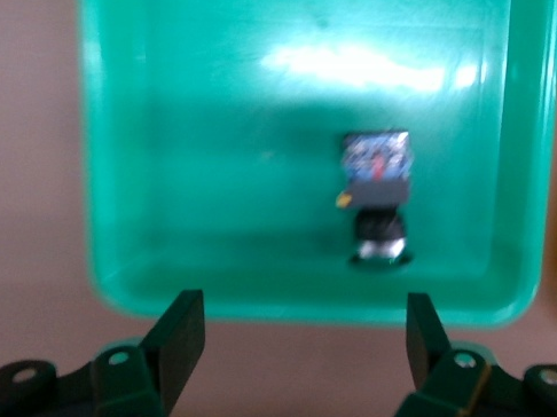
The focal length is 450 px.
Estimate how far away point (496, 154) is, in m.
0.260
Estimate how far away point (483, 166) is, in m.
0.262
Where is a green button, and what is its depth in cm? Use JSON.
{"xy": [377, 195], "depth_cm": 23.5}
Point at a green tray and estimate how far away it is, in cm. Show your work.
Location: (117, 103)
Edge pixels: (83, 100), (556, 100)
Span in the image = 556 - 83 = 473 px
Real span ~ 25.1 cm
Depth = focal length * real span / span in the image = 450 * 25.1 / 473 = 23.9 cm
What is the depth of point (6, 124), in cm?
26.0
